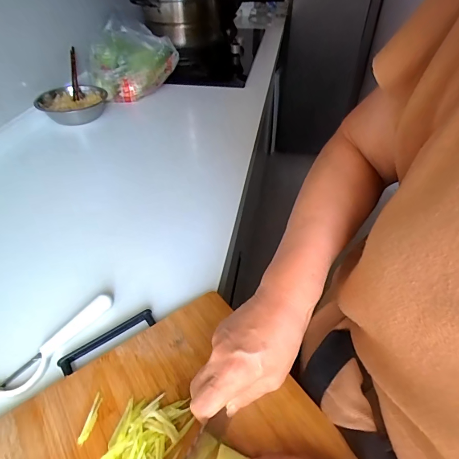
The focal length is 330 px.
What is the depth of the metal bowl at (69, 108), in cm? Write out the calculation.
Edges: (33, 104), (106, 102)
Real size ≈ 20.4 cm
Apparent size = √((106 − 33)² + (104 − 102)²) = 73 px
Depth = focal length × real size / apparent size = 330 × 20.4 / 73 = 92.2 cm
